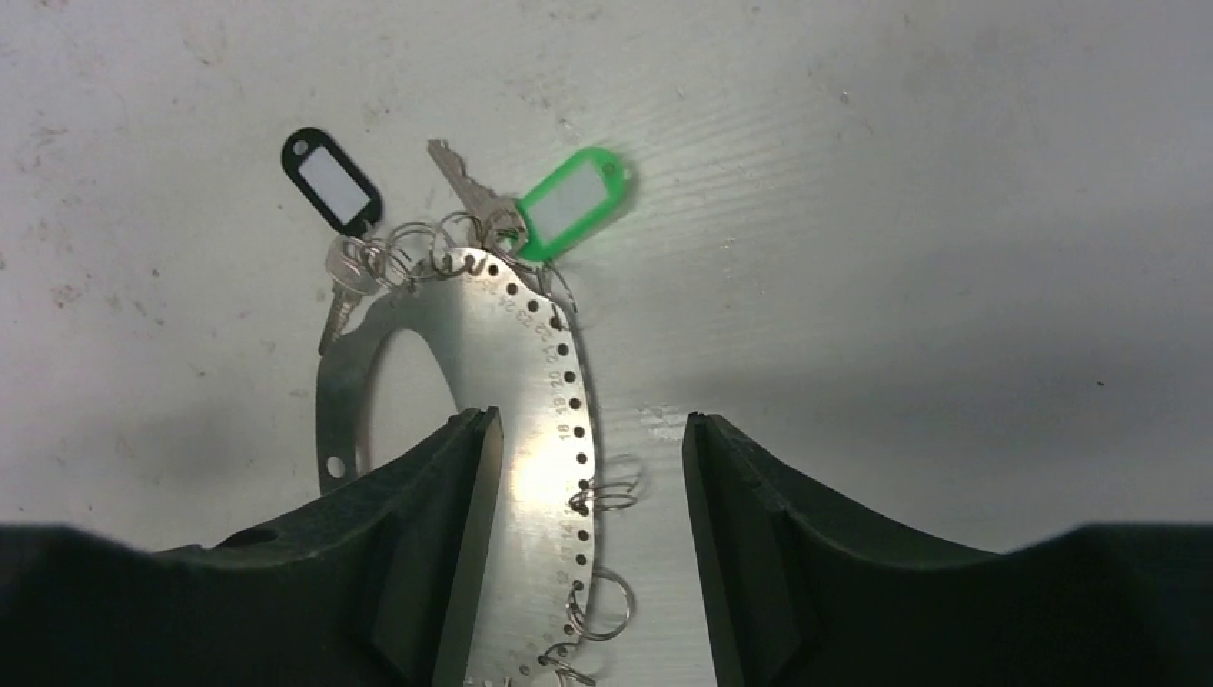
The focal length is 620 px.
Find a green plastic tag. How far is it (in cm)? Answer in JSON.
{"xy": [572, 201], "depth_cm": 20.3}
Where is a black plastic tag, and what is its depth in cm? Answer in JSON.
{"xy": [332, 178], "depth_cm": 23.4}
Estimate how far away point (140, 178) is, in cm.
27.1
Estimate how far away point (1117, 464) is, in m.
0.168
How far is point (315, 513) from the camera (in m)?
0.083
